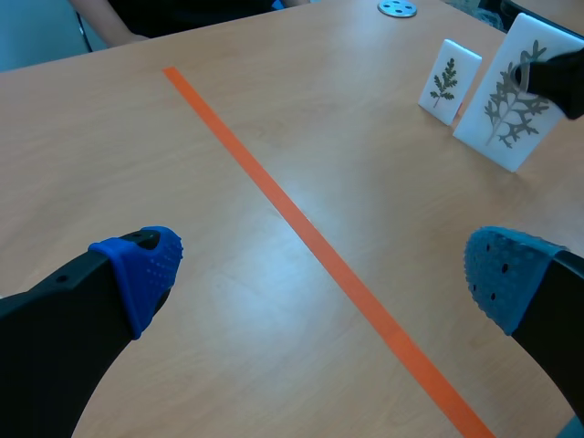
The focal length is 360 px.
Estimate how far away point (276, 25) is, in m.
0.580
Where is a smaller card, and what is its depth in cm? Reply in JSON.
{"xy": [447, 81], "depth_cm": 45.4}
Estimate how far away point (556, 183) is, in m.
0.419
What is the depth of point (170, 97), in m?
0.459
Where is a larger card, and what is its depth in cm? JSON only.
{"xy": [511, 96], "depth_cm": 39.1}
